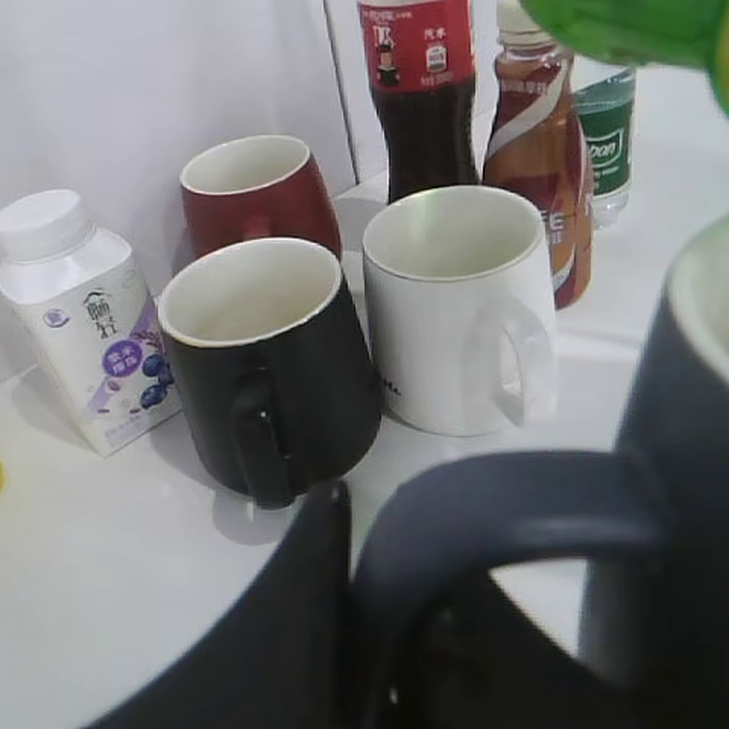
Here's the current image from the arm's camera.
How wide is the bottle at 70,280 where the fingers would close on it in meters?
0.058

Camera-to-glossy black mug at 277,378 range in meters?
0.300

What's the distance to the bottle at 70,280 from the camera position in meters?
0.341

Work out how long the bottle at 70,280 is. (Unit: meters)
0.128

